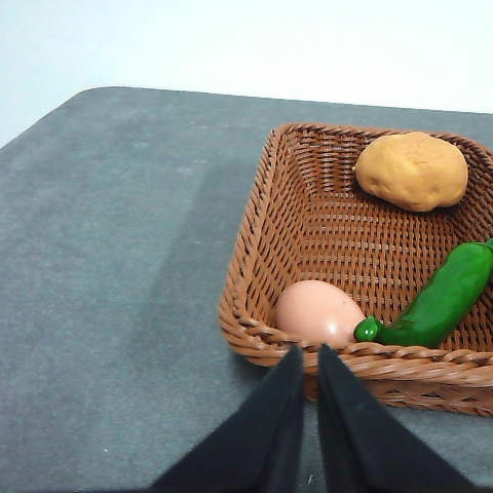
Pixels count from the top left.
> Grasp planning: width of the orange-yellow rounded fruit at (413, 169)?
A. 5.6 inches
B. 2.2 inches
C. 3.5 inches
D. 8.9 inches
C
> Distance of the green pepper at (457, 285) from the lens?
A. 2.8 inches
B. 7.0 inches
C. 4.5 inches
D. 11.1 inches
D
